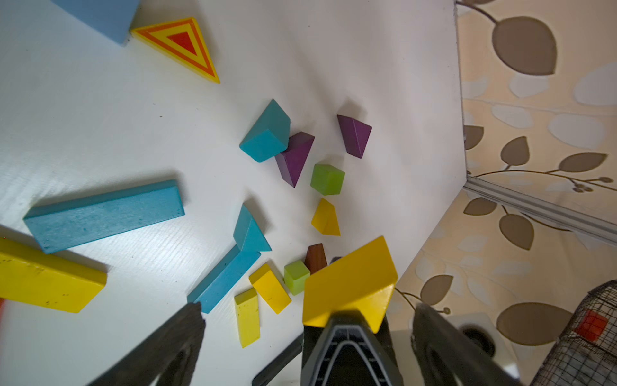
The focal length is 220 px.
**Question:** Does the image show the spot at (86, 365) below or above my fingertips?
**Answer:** below

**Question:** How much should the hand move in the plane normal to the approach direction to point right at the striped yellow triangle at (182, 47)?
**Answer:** left: 8.3 cm / up: 10.4 cm

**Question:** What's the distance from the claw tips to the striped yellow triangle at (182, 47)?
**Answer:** 17.1 cm

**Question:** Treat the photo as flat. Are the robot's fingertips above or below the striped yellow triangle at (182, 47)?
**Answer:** below

